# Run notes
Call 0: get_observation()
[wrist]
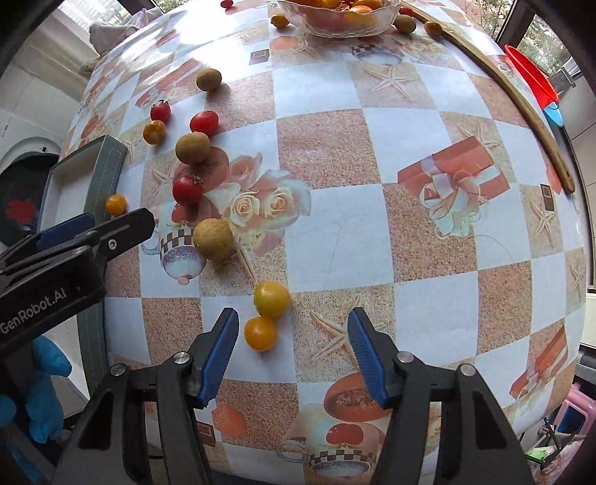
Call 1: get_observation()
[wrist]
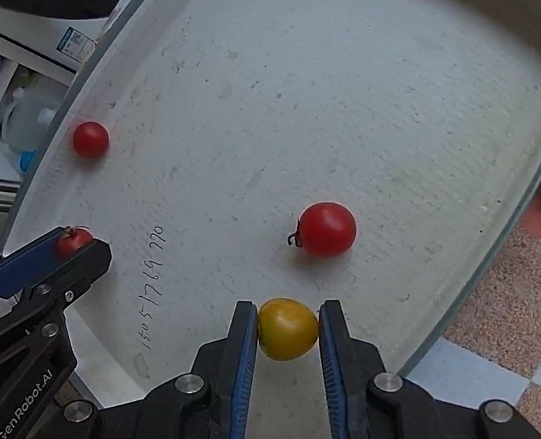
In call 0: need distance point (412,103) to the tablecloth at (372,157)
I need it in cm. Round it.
approx. 7 cm

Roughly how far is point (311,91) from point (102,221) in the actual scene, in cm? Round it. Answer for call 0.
approx. 22 cm

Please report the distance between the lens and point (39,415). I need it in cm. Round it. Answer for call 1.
approx. 9 cm

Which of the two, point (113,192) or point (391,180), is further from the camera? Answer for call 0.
point (113,192)

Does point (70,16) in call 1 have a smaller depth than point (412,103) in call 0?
no

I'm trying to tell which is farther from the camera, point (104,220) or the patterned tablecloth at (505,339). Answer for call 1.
point (104,220)

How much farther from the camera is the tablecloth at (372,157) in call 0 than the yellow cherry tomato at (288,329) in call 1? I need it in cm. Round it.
2 cm

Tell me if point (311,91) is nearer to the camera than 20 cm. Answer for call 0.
yes

